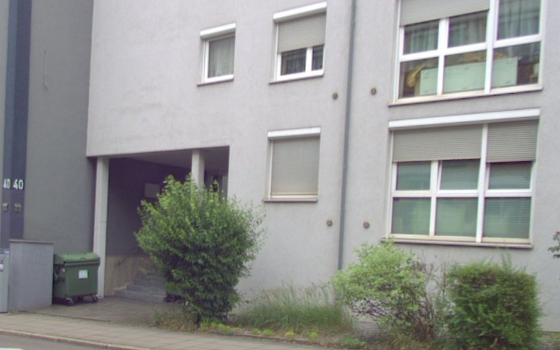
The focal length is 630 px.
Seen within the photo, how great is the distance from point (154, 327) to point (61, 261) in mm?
4835

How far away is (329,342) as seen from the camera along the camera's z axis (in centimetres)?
1081

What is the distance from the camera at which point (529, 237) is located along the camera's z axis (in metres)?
12.1

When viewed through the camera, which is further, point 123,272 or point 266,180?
point 123,272

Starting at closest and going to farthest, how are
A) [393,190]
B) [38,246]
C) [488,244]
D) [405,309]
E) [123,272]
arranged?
[405,309] → [488,244] → [393,190] → [38,246] → [123,272]

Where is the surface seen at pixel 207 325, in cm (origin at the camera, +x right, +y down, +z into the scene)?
(-147, 297, 1252)

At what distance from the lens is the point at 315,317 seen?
12157mm

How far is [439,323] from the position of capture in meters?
10.0

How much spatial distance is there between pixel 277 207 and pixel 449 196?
12.6 feet

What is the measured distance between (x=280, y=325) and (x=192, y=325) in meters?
1.91

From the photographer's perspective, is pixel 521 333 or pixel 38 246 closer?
pixel 521 333

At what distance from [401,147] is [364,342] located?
453 cm

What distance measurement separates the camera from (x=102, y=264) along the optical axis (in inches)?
727

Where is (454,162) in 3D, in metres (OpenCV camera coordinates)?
(3.38, -0.20, 13.11)

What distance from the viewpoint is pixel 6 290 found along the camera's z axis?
51.3ft

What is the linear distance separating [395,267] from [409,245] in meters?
2.02

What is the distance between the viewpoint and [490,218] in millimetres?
12552

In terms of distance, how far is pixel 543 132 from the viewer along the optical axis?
472 inches

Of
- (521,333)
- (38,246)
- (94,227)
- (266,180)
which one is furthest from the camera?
(94,227)

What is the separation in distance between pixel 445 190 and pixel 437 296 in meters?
3.06

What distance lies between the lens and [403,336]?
10.6 metres

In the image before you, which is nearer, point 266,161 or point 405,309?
point 405,309

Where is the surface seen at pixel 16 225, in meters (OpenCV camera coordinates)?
(-7.26, 1.29, 16.46)
